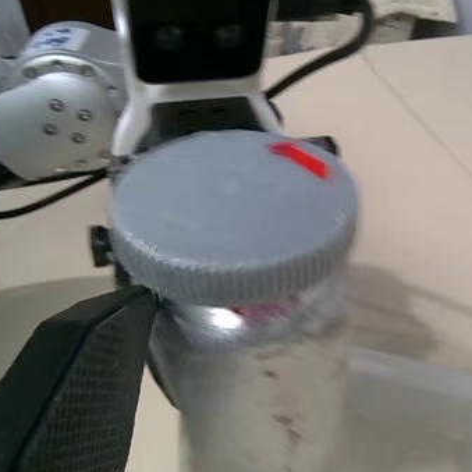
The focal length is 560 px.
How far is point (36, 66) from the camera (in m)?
0.22
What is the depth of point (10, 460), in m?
0.06
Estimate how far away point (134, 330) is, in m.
0.09
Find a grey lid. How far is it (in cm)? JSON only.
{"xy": [222, 222], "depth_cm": 9.9}
